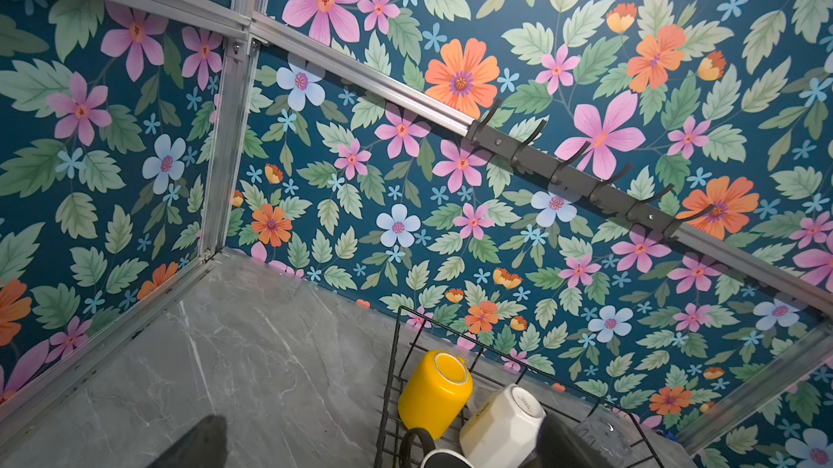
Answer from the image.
Operator: Is the gripper's right side, from the camera's view, the side facing the white mug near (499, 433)?
Robot: yes
Operator: In the camera view, is neither 'the gripper is left of the white mug' nor 'the white mug is right of the gripper' false?
Robot: yes
